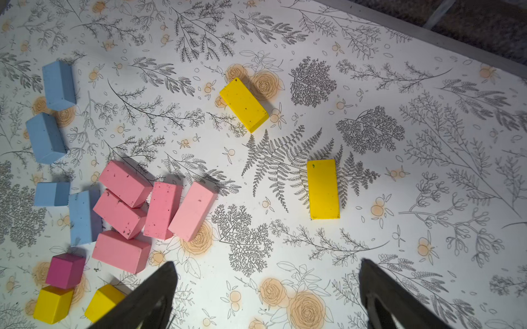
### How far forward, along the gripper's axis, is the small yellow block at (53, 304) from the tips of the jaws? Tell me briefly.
6.1 centimeters in the pointing direction.

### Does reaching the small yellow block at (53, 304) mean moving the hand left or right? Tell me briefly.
Confirmed: left.

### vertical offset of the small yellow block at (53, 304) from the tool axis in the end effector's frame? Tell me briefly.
Should be 14.4 centimeters down.

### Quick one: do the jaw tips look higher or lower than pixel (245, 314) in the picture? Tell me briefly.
In the picture, the jaw tips appear higher than pixel (245, 314).

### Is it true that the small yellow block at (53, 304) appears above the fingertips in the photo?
No.

